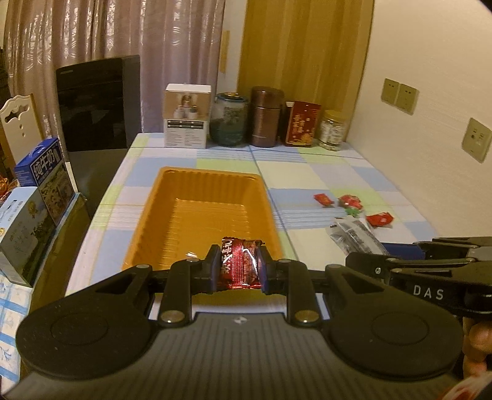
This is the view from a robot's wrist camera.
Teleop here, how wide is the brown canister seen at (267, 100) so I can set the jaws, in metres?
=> 0.094m
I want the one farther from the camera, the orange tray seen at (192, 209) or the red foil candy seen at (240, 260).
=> the orange tray
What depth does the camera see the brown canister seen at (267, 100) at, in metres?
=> 0.688m
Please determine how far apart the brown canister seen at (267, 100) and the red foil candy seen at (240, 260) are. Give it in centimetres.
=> 64.6cm
